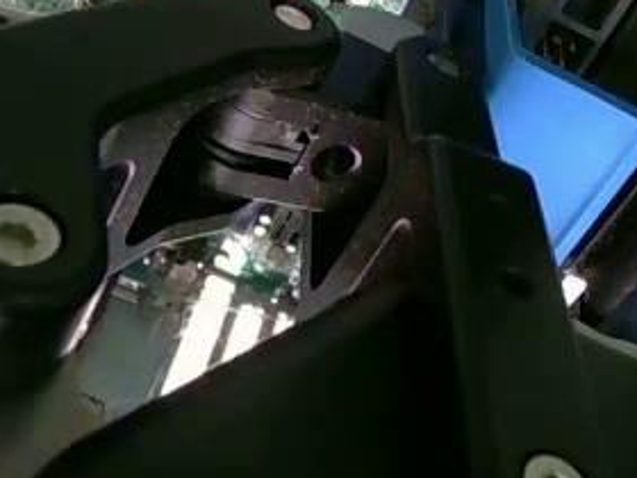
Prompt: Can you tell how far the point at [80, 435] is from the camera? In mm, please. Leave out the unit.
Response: 74

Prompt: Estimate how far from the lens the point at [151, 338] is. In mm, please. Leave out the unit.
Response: 460

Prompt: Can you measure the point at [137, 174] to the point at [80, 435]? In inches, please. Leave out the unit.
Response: 1.2

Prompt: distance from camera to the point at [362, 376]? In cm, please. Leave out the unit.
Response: 7.8

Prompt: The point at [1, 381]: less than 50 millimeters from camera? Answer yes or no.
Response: No.

